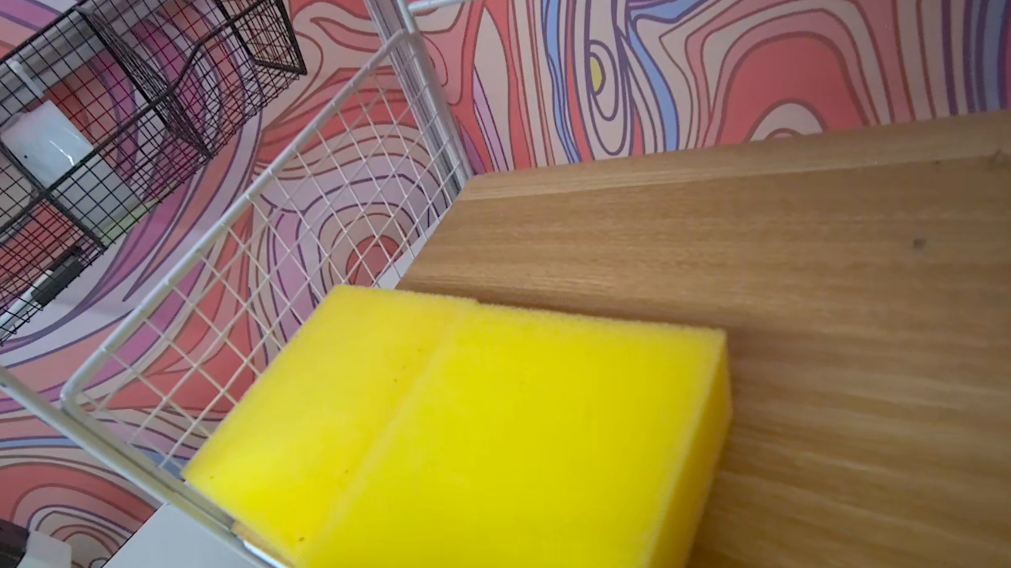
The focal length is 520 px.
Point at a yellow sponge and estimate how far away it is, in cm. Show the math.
Location: (276, 465)
Edges: (237, 518), (406, 292)
Size in the image = sqrt((406 - 237)^2 + (518 - 292)^2) = 282 px
Real size: about 8.2 cm
Depth = focal length * real size / size in the image = 520 * 8.2 / 282 = 15.1 cm
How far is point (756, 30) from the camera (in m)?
0.40
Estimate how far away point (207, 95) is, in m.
0.55
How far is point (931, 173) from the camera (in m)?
0.14
